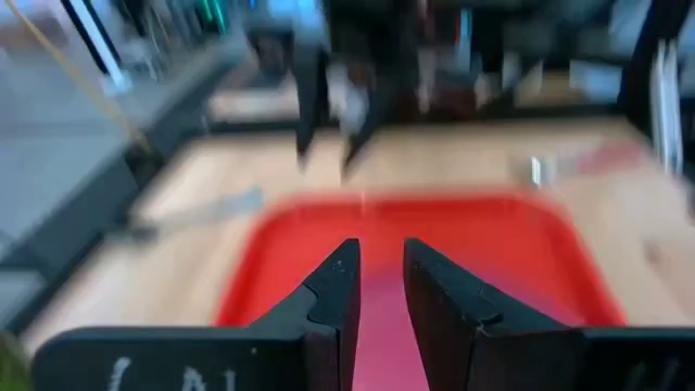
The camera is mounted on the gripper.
Tell me the distance from the camera to the spot at pixel (163, 243).
=> 44.4 cm.
If I'm looking through this camera, how far away is the spot at pixel (346, 66)?
=> 27.4 cm.
If you stretched a string from the spot at pixel (318, 327) straight to the spot at pixel (346, 66), how long would it be?
=> 24.9 cm.
Measure the straight-line distance from the spot at pixel (58, 93) to the spot at pixel (177, 281).
=> 447.6 cm.
What depth would a depth sensor at the camera report for the spot at pixel (163, 313)?
=> 36.2 cm.
closest to cam between the spot at pixel (244, 348) and the spot at pixel (58, 93)?
=> The spot at pixel (244, 348).
I'd like the distance from the camera to the spot at pixel (318, 327).
=> 5.8 cm.
